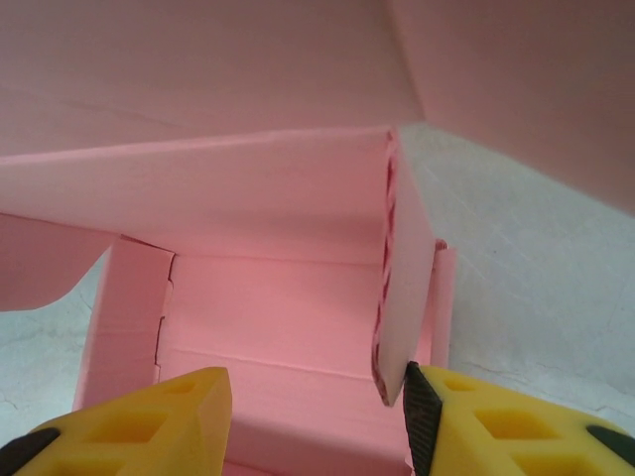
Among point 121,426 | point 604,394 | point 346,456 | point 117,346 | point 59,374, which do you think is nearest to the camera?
point 121,426

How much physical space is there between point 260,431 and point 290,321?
5.3 cm

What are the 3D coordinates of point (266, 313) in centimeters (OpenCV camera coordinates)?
(-2.3, 3.7, 19.4)

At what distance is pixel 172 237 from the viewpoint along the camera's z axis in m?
0.179

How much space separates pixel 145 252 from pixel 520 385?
0.187 metres

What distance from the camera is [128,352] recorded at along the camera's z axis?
0.207 m

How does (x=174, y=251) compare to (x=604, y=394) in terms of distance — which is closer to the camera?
(x=604, y=394)

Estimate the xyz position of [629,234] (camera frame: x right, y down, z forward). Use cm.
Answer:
(12.6, -0.2, 15.3)

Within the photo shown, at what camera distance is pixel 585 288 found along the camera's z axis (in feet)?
0.506

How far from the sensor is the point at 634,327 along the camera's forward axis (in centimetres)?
14.7

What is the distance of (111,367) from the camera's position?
0.661 feet

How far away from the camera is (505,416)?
7.0cm

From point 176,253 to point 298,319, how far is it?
8.2cm

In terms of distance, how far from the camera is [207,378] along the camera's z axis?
81 mm

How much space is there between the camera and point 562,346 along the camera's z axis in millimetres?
153

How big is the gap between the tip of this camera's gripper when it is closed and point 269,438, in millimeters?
108

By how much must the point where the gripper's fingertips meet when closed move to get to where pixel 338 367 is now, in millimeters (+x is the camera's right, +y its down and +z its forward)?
(10, 24, 85)

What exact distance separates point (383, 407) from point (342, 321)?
1.59 inches

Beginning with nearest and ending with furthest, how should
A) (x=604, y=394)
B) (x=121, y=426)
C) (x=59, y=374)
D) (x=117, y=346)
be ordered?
(x=121, y=426), (x=604, y=394), (x=117, y=346), (x=59, y=374)

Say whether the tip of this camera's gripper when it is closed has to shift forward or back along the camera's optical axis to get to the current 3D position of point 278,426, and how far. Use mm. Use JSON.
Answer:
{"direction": "forward", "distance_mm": 88}

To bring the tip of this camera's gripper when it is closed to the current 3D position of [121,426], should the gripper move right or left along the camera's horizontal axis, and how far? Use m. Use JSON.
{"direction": "left", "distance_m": 0.036}

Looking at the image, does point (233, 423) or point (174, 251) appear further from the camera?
point (174, 251)

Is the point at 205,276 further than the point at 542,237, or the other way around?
the point at 205,276

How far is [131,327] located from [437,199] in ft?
0.558

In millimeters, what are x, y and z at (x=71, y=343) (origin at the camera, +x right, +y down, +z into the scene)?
(-143, 62, 229)

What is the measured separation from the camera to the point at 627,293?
150mm

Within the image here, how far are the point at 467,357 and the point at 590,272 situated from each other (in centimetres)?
6.0
